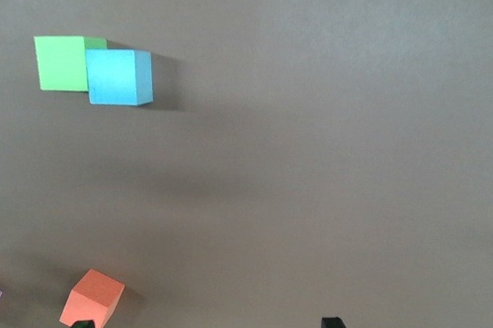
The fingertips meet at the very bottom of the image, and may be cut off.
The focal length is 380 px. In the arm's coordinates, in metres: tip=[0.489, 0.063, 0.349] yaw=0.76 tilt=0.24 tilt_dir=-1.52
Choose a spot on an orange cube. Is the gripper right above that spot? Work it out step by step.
Orange cube: at (93, 298)
Going straight down, the gripper lands at: (267, 151)
Offset right in the picture ≈ -0.239 m
Offset up in the picture ≈ -0.207 m
Picture right, in the arm's axes = (cos(yaw), sin(yaw)) = (cos(0.76), sin(0.76)) = (0.725, 0.689)
Picture up, in the arm's axes = (-sin(yaw), cos(yaw)) = (-0.689, 0.725)
Move = offset right * picture right + offset up * picture up = -0.239 * (0.725, 0.689) + (-0.207) * (-0.689, 0.725) = (-0.031, -0.315) m
New position = tip + move = (0.489, 0.063) + (-0.031, -0.315) = (0.458, -0.252) m
Length of the move = sqrt((-0.031)^2 + (-0.315)^2) = 0.317 m
Lined up (within 0.02 m)? 0.317 >= 0.02, so no
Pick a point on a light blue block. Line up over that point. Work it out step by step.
Light blue block: at (120, 73)
Going straight down, the gripper lands at: (267, 151)
Offset right in the picture ≈ -0.164 m
Offset up in the picture ≈ 0.099 m
Picture right, in the arm's axes = (cos(yaw), sin(yaw)) = (cos(0.76), sin(0.76)) = (0.725, 0.689)
Picture up, in the arm's axes = (-sin(yaw), cos(yaw)) = (-0.689, 0.725)
Move = offset right * picture right + offset up * picture up = -0.164 * (0.725, 0.689) + 0.099 * (-0.689, 0.725) = (-0.187, -0.041) m
New position = tip + move = (0.489, 0.063) + (-0.187, -0.041) = (0.302, 0.022) m
Length of the move = sqrt((-0.187)^2 + (-0.041)^2) = 0.191 m
Lined up already (within 0.02 m)? 0.191 >= 0.02, so no
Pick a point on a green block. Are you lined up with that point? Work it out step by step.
Green block: at (60, 54)
Going straight down, the gripper lands at: (267, 151)
Offset right in the picture ≈ -0.233 m
Offset up in the picture ≈ 0.121 m
Picture right, in the arm's axes = (cos(yaw), sin(yaw)) = (cos(0.76), sin(0.76)) = (0.725, 0.689)
Picture up, in the arm's axes = (-sin(yaw), cos(yaw)) = (-0.689, 0.725)
Move = offset right * picture right + offset up * picture up = -0.233 * (0.725, 0.689) + 0.121 * (-0.689, 0.725) = (-0.252, -0.073) m
New position = tip + move = (0.489, 0.063) + (-0.252, -0.073) = (0.237, -0.010) m
Length of the move = sqrt((-0.252)^2 + (-0.073)^2) = 0.262 m
Lined up (within 0.02 m)? 0.262 >= 0.02, so no
